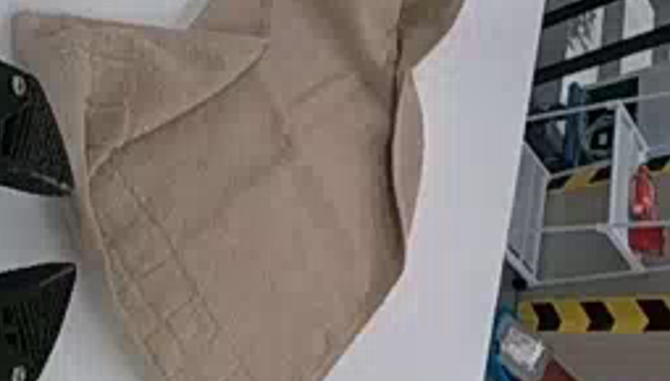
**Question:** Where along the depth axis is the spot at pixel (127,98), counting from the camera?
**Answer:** The spot at pixel (127,98) sits about 328 mm away.

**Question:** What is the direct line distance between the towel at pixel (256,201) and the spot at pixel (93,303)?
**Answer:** That's roughly 135 mm.

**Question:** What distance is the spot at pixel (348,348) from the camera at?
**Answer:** I'd say 461 mm.

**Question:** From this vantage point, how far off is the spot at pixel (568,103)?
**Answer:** About 2962 mm.

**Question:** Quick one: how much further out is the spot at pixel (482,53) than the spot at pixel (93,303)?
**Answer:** About 418 mm further away.

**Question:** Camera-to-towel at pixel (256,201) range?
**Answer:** Roughly 405 mm.

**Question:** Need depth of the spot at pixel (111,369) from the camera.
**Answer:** Roughly 318 mm.

